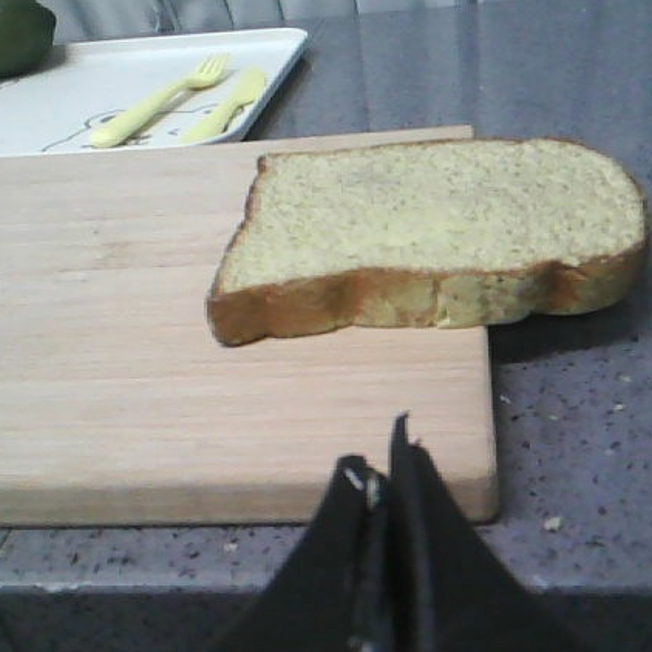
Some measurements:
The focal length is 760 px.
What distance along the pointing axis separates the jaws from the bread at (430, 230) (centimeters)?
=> 14.8
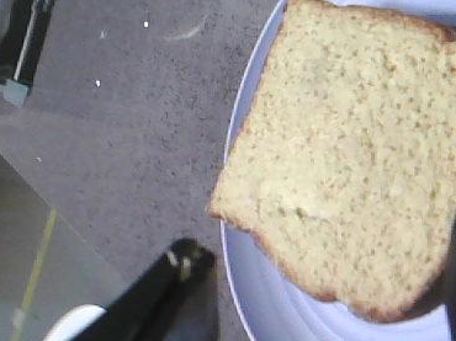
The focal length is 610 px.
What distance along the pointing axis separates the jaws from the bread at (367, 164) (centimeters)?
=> 10.4
